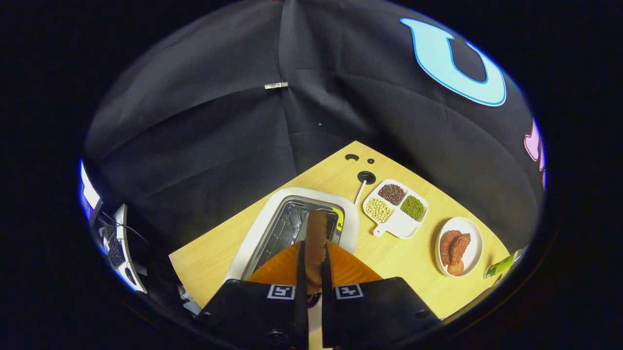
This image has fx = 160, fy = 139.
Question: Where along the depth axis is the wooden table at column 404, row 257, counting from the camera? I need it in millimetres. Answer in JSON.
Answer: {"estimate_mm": 283}

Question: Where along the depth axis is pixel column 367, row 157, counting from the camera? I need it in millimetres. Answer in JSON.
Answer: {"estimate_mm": 547}

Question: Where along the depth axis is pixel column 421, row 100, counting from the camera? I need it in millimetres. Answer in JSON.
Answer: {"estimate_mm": 343}

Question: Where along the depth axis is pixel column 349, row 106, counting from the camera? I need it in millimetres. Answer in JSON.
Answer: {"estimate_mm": 577}

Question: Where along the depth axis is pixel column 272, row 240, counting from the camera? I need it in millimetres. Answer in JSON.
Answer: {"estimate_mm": 185}

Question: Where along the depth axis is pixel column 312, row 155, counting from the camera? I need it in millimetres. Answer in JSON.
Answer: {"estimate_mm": 903}

